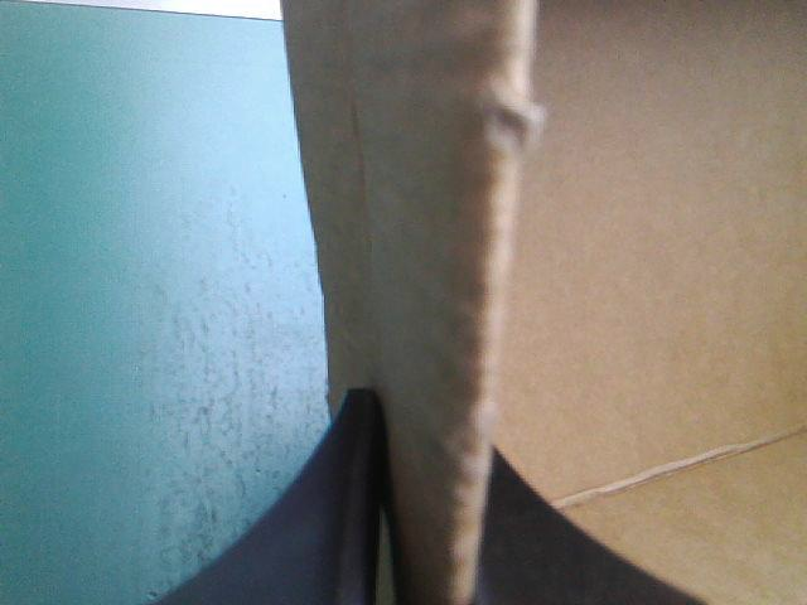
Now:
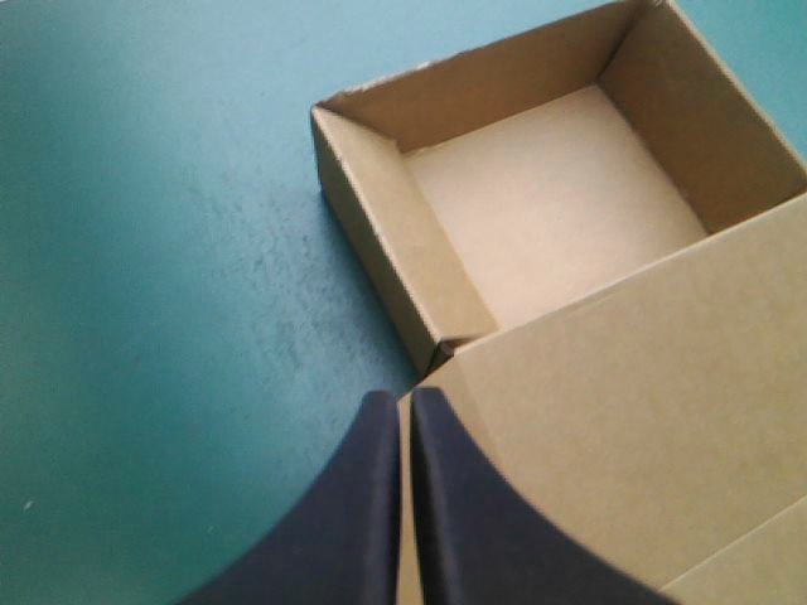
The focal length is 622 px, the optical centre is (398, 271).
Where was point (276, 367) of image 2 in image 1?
[176, 573]
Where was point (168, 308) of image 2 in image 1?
[60, 444]
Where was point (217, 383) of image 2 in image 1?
[86, 577]
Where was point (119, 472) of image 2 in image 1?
out of view
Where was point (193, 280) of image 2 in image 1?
[108, 413]
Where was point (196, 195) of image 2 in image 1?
[153, 300]
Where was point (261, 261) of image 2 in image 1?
[206, 410]
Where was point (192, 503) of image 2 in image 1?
out of view
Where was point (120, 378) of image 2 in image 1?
out of view
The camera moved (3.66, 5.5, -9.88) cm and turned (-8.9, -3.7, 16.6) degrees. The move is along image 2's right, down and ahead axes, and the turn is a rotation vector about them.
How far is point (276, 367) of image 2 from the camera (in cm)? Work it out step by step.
In image 1: (176, 573)
Lens distortion: small
Corrected for the turn = (176, 573) rotated by (8.9, 3.7, -16.6) degrees = (306, 499)
Shift in y = 499 - 367 = 132 px
Pixels from centre = 499 - 271 = 228 px
Depth = (focal length * move down - pixels from centre * move ahead) / shift = (622 * 5.5 - 228 * (-9.88)) / 132 = (3421 - (-2252.64)) / 132 = 5673.64 / 132 = 43.0 cm
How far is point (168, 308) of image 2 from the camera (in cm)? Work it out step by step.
In image 1: (60, 444)
Lens distortion: small
Corrected for the turn = (60, 444) rotated by (8.9, 3.7, -16.6) degrees = (167, 418)
Shift in y = 418 - 308 = 110 px
Pixels from centre = 418 - 271 = 147 px
Depth = (focal length * move down - pixels from centre * move ahead) / shift = (622 * 5.5 - 147 * (-9.88)) / 110 = (3421 - (-1452.36)) / 110 = 4873.36 / 110 = 44.3 cm
